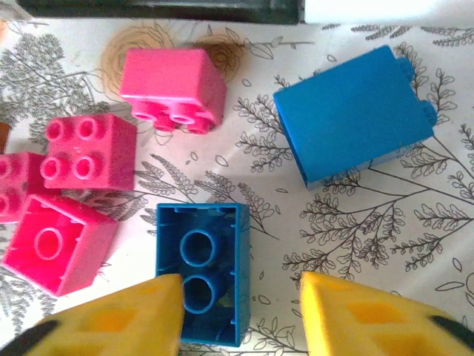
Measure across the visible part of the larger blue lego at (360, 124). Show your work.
Actual size ≈ 3.1 cm
Edge pixels: (336, 66), (375, 158)
Size in the image = √((375 − 336)² + (158 − 66)²) = 100 px
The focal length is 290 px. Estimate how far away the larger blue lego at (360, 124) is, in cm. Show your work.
Distance = focal length × actual size ÷ size in the image = 290 × 3.1 ÷ 100 = 9.0 cm
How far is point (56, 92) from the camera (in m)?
0.15
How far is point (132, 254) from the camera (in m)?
0.13
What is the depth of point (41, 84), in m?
0.16
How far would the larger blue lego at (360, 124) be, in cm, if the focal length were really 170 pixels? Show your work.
Distance = focal length × actual size ÷ size in the image = 170 × 3.1 ÷ 100 = 5.3 cm
